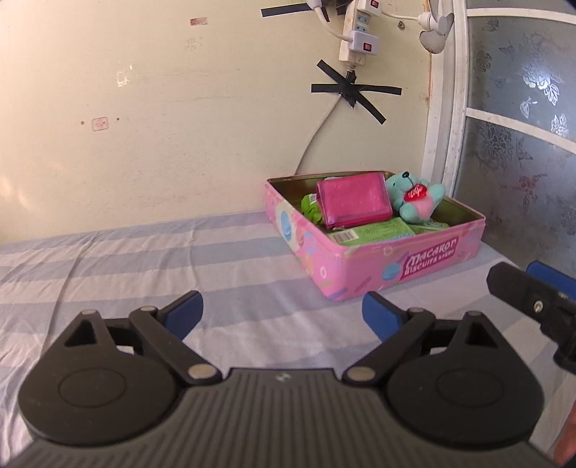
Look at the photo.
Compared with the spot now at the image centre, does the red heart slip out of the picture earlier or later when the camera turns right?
Later
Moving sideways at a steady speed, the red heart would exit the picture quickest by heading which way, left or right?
Right
